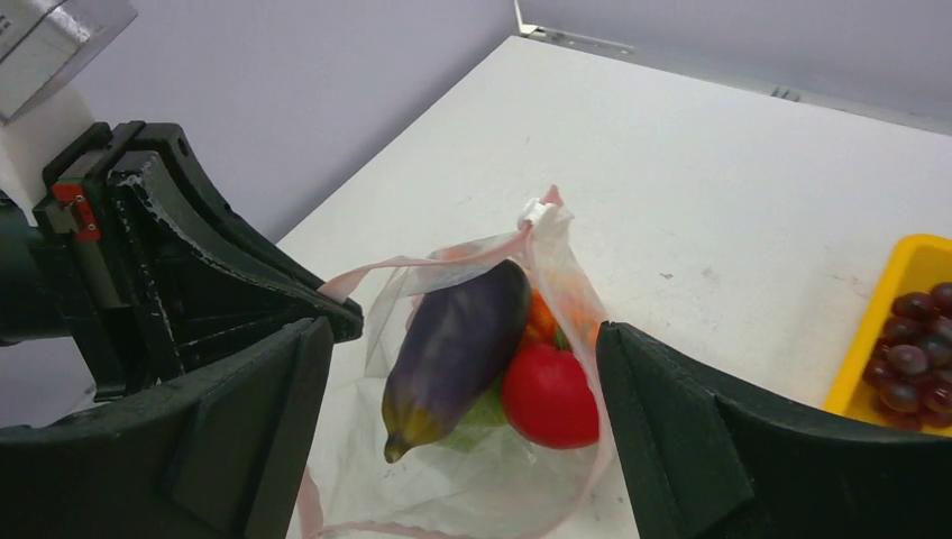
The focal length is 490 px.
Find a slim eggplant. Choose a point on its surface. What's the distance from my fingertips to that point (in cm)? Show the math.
Where the fingertips would meet: at (462, 328), depth ≈ 14.9 cm
Slim eggplant: at (467, 326), depth ≈ 29.8 cm
Ahead = object depth - fingertip depth = 29.8 - 14.9 = 14.9 cm
Right of the fingertips ≈ 0.0 cm
Down from the fingertips ≈ 1.7 cm
Total distance = √(ahead² + right² + down²) = √(14.9² + 0.0² + 1.7²) = 15.0 cm
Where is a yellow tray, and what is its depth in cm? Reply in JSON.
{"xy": [921, 261], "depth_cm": 35.9}
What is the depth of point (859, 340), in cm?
33.2
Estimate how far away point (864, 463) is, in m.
0.049
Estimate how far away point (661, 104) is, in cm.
61.3
